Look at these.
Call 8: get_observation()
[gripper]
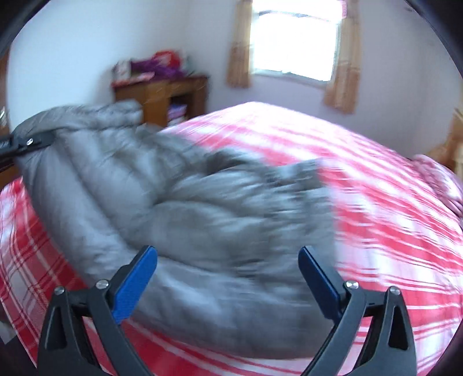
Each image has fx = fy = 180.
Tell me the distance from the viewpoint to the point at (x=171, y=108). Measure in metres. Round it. 1.8
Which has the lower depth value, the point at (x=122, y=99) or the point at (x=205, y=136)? point at (x=205, y=136)
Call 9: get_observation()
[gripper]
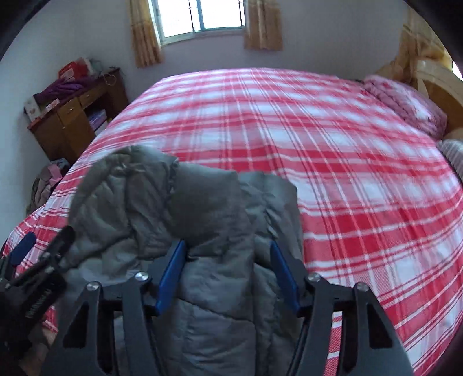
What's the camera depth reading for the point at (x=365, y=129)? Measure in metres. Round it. 0.4
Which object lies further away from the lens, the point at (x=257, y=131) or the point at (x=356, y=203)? point at (x=257, y=131)
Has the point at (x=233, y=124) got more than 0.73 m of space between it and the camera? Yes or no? no
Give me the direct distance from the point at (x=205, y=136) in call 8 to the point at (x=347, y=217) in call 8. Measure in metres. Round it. 0.5
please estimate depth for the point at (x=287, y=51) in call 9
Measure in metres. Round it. 1.4
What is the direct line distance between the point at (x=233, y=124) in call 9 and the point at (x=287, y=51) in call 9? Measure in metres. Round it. 1.8
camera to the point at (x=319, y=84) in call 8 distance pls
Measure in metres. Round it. 1.6
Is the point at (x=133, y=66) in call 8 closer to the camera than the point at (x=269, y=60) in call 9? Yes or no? yes
